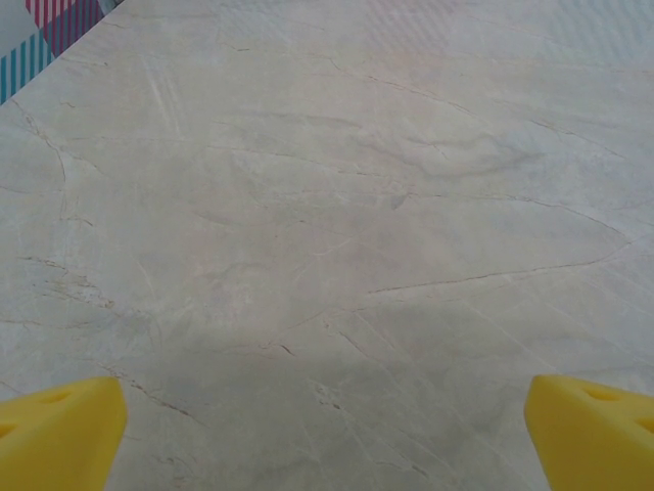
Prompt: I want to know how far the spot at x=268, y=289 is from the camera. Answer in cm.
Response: Around 16.6 cm

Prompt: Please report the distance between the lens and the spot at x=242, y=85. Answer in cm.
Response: Around 25.7 cm

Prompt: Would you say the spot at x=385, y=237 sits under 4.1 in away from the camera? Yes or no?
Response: No

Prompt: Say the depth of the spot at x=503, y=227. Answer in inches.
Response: Around 7.2 in

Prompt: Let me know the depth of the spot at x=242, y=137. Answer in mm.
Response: Around 226 mm

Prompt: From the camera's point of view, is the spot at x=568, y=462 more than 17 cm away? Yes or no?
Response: No

